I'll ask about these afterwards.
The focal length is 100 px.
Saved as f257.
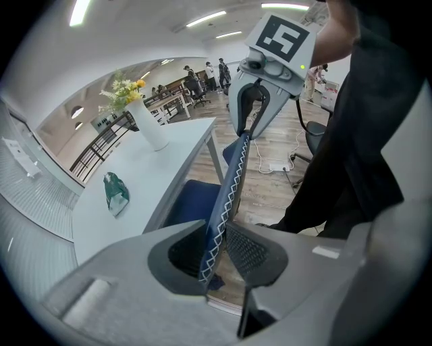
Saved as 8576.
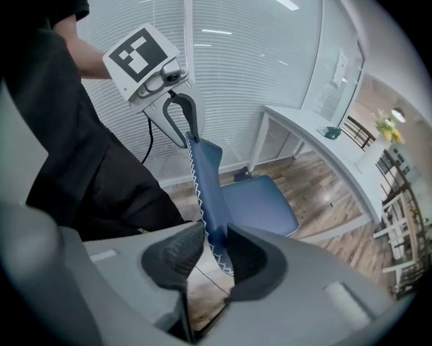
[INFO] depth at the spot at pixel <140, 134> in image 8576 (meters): 0.63
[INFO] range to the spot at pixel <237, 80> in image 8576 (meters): 0.54
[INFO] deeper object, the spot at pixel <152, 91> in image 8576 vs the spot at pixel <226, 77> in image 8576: spot at pixel <226, 77> in image 8576
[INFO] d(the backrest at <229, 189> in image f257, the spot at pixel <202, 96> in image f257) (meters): 4.33
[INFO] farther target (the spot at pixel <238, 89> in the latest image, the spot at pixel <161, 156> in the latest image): spot at pixel <161, 156> in the latest image
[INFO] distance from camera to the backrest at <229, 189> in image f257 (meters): 0.12
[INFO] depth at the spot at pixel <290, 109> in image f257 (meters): 1.93
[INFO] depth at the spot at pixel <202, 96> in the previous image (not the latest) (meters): 3.32
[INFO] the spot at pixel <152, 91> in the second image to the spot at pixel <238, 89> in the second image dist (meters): 0.71
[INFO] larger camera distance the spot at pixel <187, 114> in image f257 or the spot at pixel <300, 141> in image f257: spot at pixel <187, 114> in image f257
